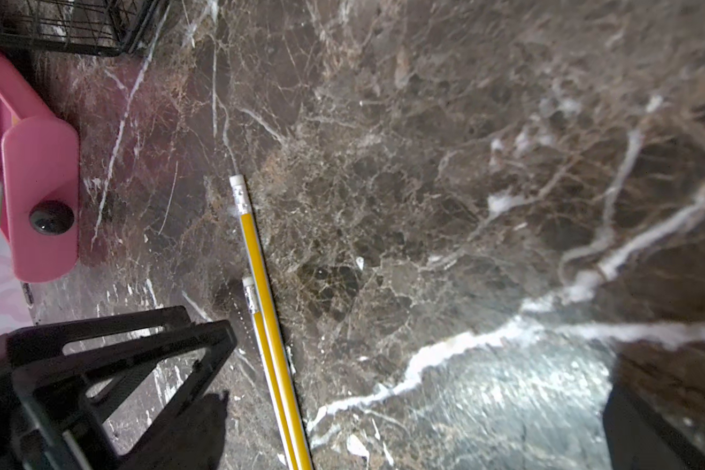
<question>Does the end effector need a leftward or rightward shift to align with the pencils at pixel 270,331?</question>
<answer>Left</answer>
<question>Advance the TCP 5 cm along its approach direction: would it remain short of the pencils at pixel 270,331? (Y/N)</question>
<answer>Y</answer>
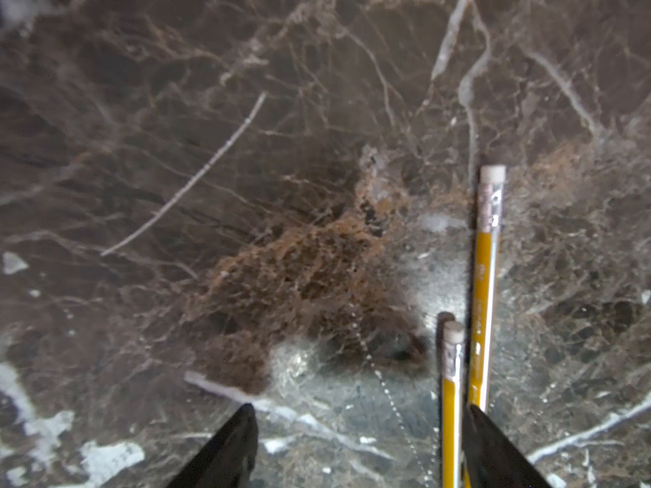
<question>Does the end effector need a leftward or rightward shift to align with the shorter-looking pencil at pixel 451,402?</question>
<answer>Right</answer>
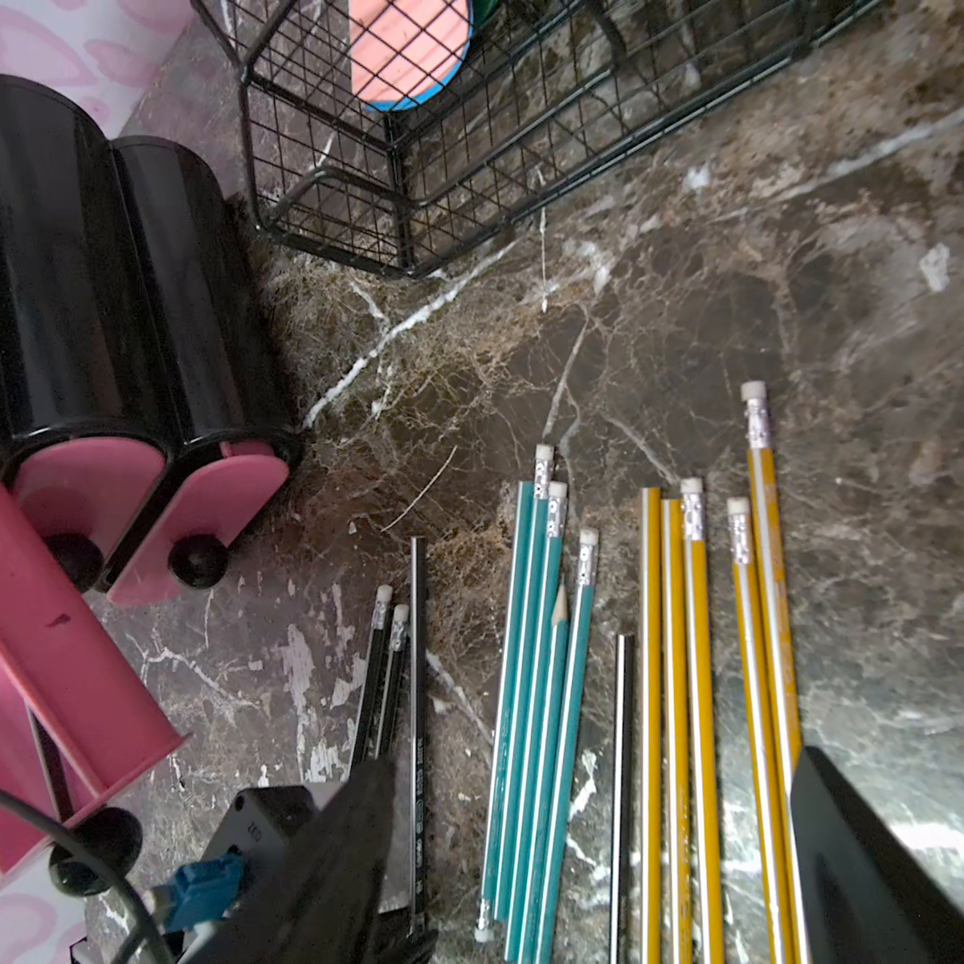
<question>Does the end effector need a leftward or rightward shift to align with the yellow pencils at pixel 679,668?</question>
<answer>Right</answer>
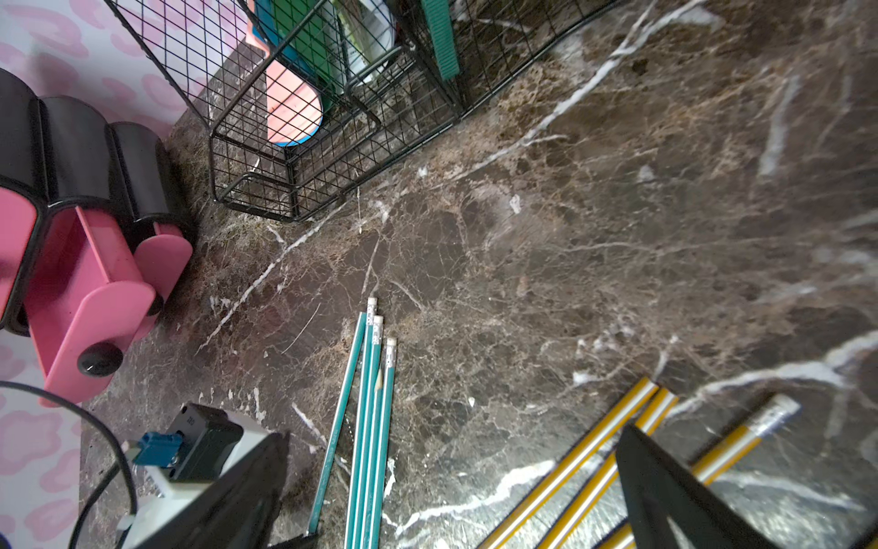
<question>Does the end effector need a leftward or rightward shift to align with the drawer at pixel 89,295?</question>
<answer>Left</answer>
